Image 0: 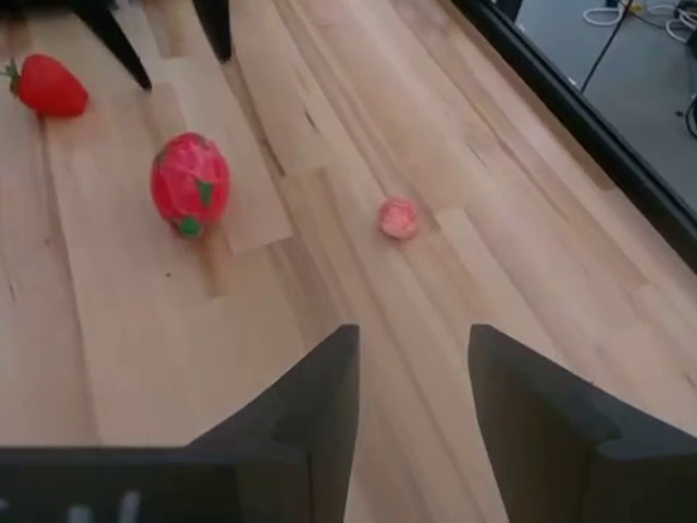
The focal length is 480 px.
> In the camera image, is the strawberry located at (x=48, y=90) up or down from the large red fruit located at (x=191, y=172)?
up
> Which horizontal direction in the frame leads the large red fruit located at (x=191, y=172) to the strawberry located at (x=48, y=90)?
left
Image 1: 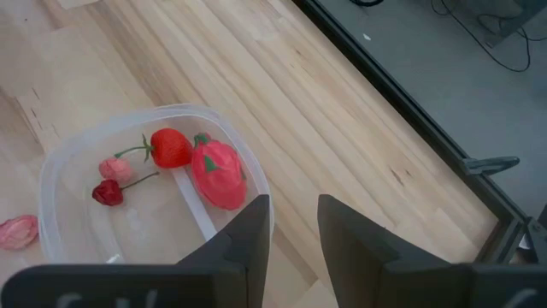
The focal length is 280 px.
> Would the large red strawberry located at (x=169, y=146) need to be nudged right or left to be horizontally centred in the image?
right
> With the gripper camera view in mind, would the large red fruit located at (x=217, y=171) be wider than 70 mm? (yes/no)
no
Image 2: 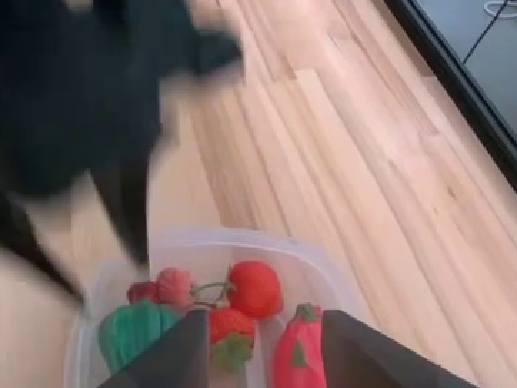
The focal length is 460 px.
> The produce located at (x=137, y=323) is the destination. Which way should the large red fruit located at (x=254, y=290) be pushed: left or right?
left
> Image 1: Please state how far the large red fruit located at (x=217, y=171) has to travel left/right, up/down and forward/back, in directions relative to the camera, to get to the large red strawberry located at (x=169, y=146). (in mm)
left: 47 mm, up: 22 mm, forward: 13 mm
